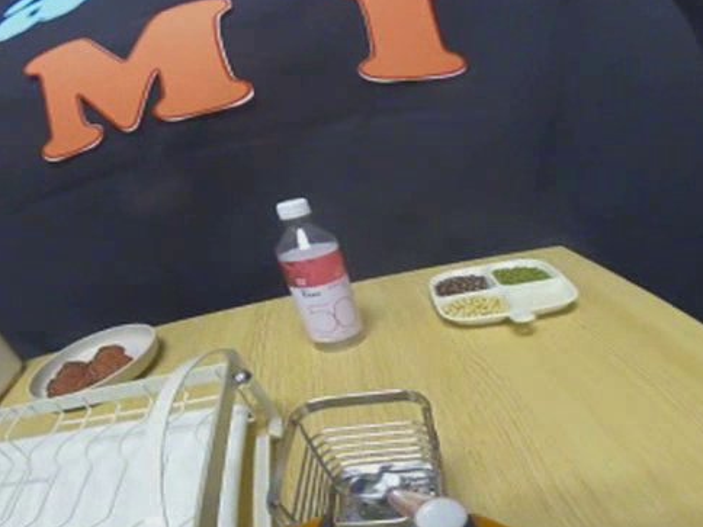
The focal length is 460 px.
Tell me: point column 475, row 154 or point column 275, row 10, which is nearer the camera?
point column 275, row 10
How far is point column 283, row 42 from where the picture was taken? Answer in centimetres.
62.3 centimetres
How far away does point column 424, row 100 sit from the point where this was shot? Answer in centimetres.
66.5 centimetres
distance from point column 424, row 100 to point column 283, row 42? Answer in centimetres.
22.6 centimetres
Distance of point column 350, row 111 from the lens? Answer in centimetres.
66.3 centimetres
